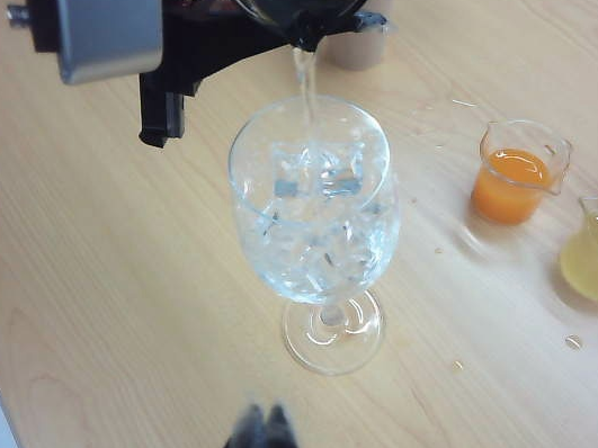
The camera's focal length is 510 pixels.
How far does the point at (x=183, y=47) lie from the point of view of this shot (mm)? Format: JSON -> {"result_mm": 187}
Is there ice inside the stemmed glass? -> Yes, there is.
Checking: how far is the point at (x=455, y=296) from my camera right now (mm)? Format: JSON -> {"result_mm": 374}
Is the point at (x=94, y=234) farther from the camera than the goblet at pixel (x=315, y=206), or is it the other way around? Format: JSON -> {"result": "point at (x=94, y=234)"}
From where this photo was taken, how far away is the point at (x=338, y=43) (mm)? Format: JSON -> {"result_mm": 472}
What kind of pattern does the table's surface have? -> The table has a light wood-grain pattern.
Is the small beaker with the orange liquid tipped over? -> No, it is standing upright on the table.
